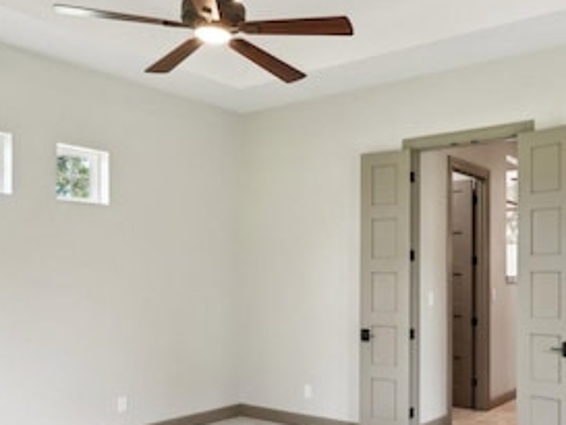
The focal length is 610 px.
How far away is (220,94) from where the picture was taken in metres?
5.76

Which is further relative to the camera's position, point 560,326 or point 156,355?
point 156,355

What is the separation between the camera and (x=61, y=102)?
5.07 metres

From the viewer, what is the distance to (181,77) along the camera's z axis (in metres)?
5.35

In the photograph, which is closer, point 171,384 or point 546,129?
point 546,129

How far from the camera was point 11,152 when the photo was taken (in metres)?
4.75

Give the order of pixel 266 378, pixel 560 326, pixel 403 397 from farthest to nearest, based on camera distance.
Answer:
pixel 266 378
pixel 403 397
pixel 560 326

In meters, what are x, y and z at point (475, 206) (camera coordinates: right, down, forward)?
(2.08, -0.06, 6.33)

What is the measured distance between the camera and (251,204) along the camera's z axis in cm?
622

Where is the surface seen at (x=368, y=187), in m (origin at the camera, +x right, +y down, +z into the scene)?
(0.75, -0.20, 5.23)

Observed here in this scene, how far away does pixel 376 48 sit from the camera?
182 inches

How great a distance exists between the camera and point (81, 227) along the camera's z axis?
509cm

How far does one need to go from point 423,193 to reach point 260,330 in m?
2.10

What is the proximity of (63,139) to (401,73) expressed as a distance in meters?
2.72

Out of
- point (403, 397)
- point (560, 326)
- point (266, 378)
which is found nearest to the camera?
point (560, 326)

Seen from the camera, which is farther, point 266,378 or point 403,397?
point 266,378

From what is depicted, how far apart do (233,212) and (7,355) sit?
253cm

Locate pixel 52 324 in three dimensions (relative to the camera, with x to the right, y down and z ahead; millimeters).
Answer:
(-1736, 884, 4816)

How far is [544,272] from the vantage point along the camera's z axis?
411cm

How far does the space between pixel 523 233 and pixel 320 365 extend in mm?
2259

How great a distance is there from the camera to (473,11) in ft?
13.6

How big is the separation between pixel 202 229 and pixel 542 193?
3201mm

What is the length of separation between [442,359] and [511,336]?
5.59ft
